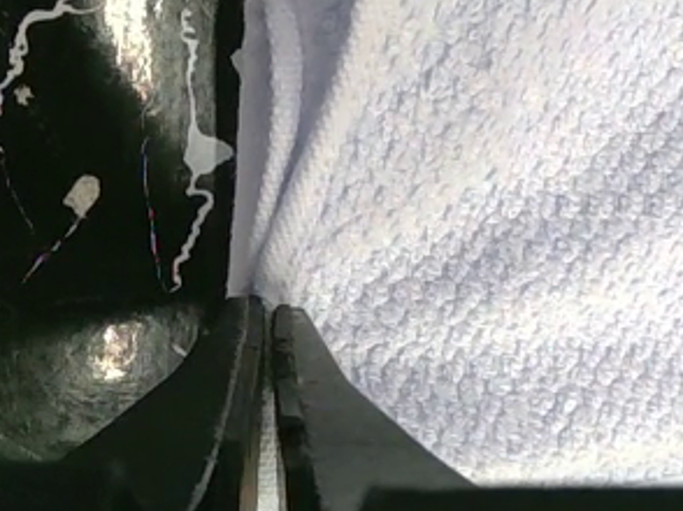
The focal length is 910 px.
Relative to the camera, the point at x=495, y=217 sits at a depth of 15 centimeters.
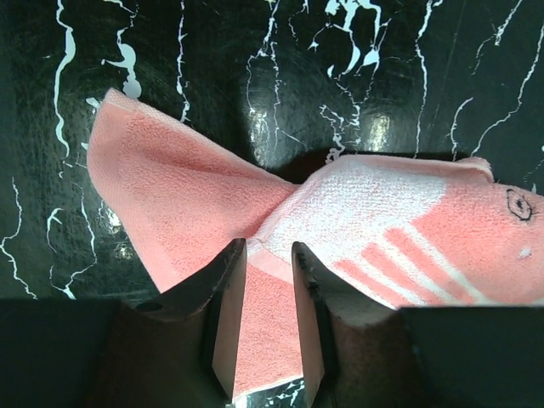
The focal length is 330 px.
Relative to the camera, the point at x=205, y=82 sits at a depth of 17 centimeters.
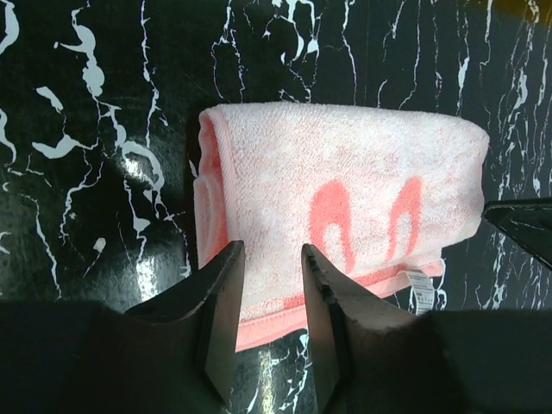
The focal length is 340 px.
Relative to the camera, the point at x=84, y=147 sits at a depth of 15 centimeters.
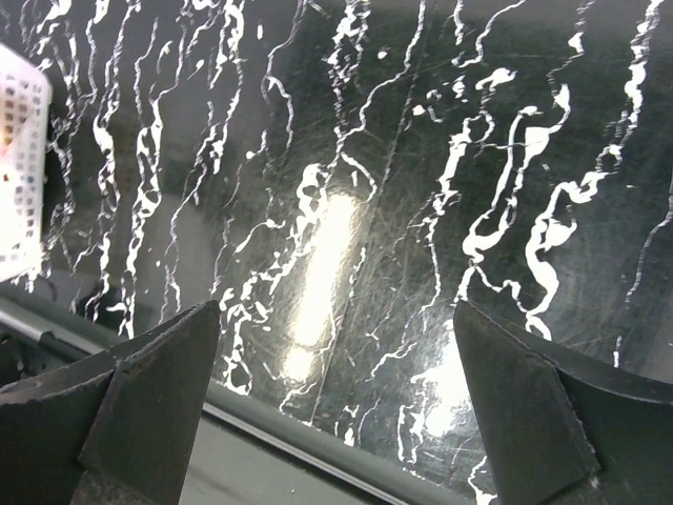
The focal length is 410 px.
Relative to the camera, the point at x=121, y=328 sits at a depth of 39 centimeters.
